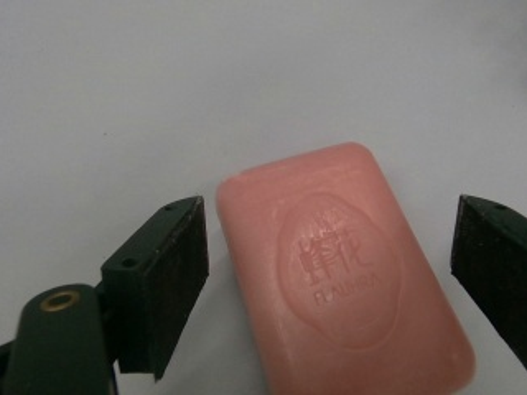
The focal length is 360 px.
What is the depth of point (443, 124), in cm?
15.4
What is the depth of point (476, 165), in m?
0.146
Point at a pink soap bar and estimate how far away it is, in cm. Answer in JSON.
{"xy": [359, 333], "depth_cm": 8.9}
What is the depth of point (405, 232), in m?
0.102
